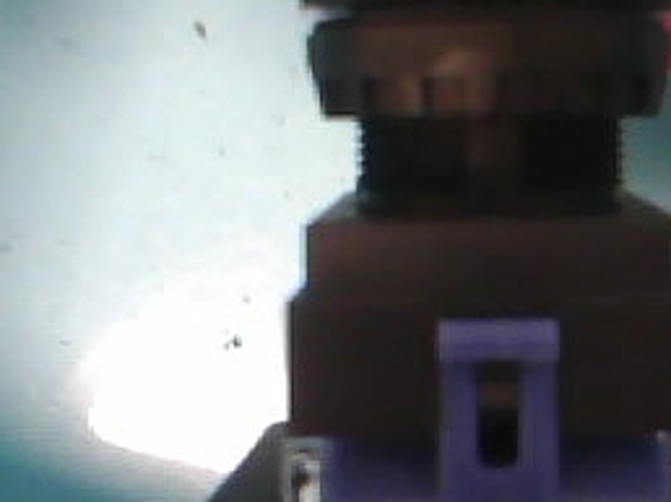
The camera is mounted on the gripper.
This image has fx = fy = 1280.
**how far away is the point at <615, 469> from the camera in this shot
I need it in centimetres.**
About 8.6cm.

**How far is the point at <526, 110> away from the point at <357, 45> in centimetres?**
The distance is about 1.3cm.

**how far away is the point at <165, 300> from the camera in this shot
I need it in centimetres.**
It's about 19.5cm away.

